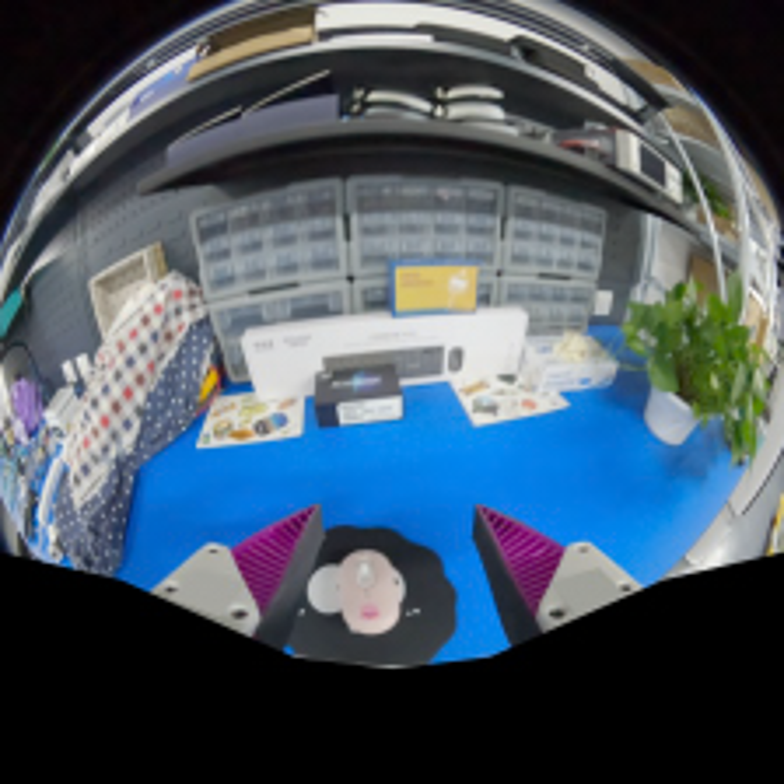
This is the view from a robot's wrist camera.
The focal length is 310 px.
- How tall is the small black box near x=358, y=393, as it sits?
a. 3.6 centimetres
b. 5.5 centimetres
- b.
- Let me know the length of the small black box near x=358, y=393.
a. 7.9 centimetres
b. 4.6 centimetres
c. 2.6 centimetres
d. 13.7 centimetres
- d.
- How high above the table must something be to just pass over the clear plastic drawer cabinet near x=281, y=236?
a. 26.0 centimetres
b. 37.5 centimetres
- b.
